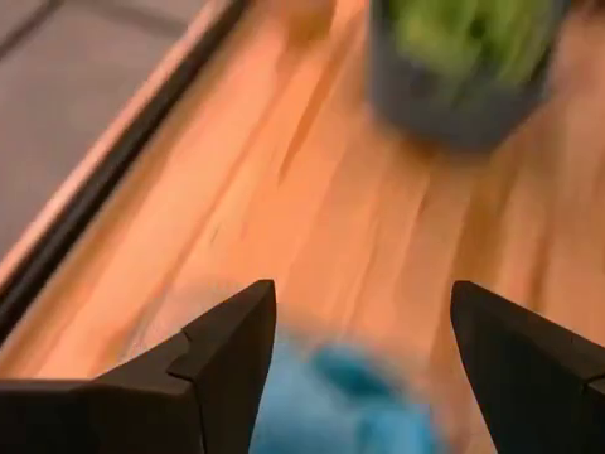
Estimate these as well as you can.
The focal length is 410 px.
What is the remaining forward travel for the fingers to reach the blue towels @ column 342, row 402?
3.5 inches.
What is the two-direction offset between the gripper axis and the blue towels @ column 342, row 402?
Left 0.2 inches, down 4.6 inches.
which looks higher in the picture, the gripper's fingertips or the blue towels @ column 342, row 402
The gripper's fingertips.
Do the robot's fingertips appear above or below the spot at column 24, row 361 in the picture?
Above.
